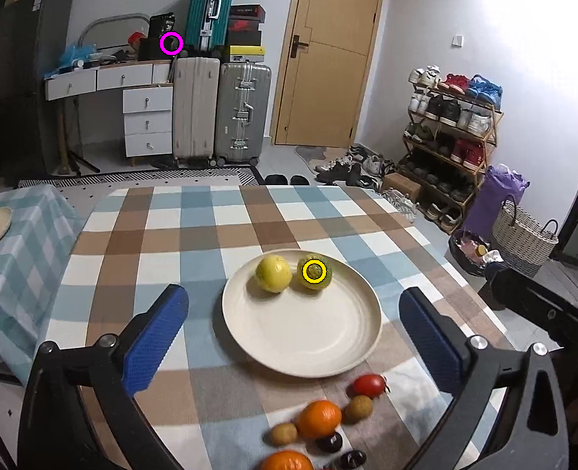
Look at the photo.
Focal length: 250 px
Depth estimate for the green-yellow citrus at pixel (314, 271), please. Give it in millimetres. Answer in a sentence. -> Its depth is about 332 millimeters.
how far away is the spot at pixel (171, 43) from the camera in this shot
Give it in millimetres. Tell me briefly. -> About 1203 millimeters from the camera.
